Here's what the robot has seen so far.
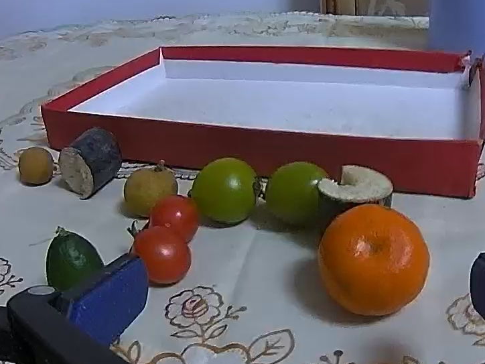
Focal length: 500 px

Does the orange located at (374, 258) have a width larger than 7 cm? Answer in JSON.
{"estimate": false}

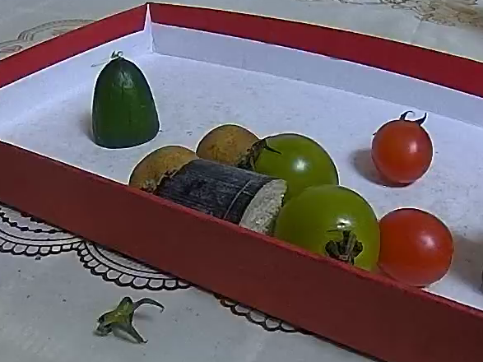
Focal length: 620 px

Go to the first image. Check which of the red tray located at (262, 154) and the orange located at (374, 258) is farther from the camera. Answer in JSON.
{"estimate": "red tray"}

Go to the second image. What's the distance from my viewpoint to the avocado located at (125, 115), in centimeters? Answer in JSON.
{"estimate_cm": 26.6}

